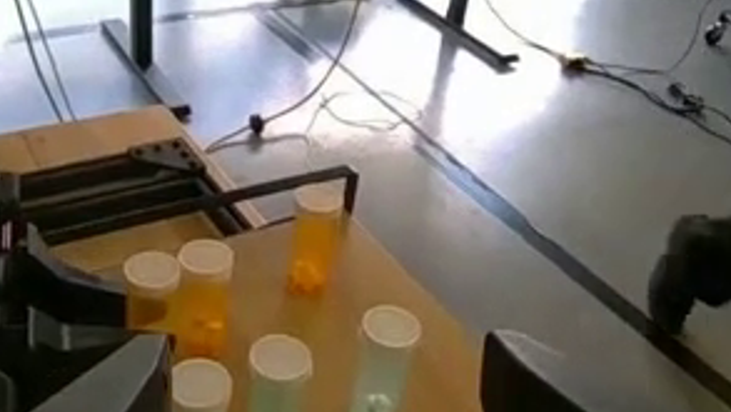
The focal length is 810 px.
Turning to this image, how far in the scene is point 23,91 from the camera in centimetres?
257.3

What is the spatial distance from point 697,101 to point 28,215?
9.633ft

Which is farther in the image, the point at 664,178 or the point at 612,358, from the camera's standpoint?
the point at 664,178

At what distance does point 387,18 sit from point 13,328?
323.3 centimetres

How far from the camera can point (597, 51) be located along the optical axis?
3.46 metres

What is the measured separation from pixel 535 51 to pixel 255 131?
53.68 inches

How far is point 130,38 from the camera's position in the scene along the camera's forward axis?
2928mm

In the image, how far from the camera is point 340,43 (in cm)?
318.8

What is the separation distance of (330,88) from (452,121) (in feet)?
1.44

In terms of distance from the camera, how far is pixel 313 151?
8.269ft

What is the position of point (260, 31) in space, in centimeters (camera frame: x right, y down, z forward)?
(-42.2, -69.0, 319.2)

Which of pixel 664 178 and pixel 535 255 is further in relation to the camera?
pixel 664 178

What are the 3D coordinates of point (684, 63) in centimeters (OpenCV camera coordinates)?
(127.0, -57.2, 345.7)

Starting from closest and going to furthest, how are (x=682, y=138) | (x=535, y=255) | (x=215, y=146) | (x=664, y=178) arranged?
1. (x=535, y=255)
2. (x=215, y=146)
3. (x=664, y=178)
4. (x=682, y=138)

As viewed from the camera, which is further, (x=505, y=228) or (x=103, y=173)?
(x=505, y=228)

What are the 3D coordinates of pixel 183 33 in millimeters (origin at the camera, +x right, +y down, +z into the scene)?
(-706, -664, 3071)

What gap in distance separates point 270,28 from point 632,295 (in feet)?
5.82

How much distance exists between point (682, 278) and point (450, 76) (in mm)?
1330

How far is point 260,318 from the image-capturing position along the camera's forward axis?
443 mm

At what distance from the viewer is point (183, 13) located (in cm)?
322.5

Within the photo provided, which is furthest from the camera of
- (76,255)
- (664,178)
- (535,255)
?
(664,178)

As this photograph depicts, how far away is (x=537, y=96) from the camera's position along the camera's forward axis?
9.975 feet

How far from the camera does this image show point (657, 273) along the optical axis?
82.42 inches
